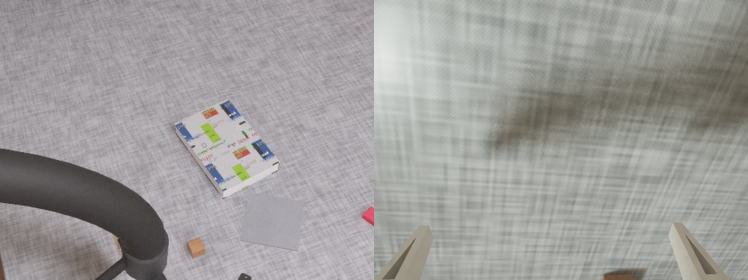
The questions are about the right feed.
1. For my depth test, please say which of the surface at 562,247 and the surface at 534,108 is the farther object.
The surface at 562,247
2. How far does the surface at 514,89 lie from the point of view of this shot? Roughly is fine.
142 millimeters
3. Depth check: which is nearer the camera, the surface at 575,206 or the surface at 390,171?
The surface at 390,171
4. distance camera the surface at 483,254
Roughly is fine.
198 millimeters
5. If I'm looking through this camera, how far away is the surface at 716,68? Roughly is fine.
149 millimeters
